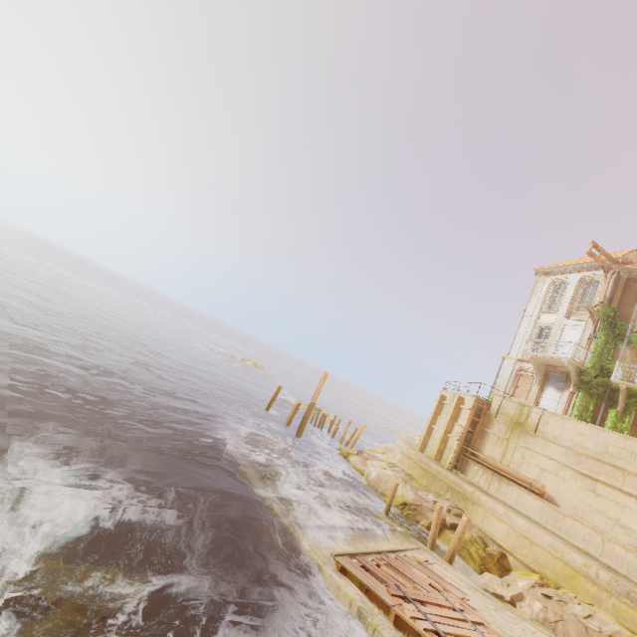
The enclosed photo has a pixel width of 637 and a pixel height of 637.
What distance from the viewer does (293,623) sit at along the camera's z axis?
805cm

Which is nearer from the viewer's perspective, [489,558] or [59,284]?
[489,558]

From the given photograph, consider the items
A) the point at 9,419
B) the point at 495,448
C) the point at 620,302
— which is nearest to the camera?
the point at 9,419

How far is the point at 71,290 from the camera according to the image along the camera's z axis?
53.7m

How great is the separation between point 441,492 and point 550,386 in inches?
462

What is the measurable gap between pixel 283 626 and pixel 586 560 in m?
13.0

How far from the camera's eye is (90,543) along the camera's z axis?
7.51m

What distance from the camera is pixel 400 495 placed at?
18422 millimetres

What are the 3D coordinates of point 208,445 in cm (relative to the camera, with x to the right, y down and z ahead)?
(-588, 679, 1703)

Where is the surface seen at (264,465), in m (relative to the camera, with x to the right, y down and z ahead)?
(-2.68, 7.26, 15.76)

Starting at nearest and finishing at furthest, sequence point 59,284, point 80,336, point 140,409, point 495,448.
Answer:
point 140,409, point 495,448, point 80,336, point 59,284

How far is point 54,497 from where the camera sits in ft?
27.3

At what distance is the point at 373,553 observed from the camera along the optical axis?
11359mm

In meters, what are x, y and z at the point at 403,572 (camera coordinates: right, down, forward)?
(2.76, 8.25, 10.34)

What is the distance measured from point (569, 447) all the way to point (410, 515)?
29.5 ft

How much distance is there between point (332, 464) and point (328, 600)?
13947mm

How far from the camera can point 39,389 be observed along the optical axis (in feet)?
47.4

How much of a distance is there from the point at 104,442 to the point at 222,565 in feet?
23.5

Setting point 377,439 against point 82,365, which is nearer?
point 82,365

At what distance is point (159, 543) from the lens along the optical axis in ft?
28.6

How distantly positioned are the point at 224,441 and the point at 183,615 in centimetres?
1071

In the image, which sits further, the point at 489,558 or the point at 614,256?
the point at 614,256

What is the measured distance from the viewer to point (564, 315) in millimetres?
24266
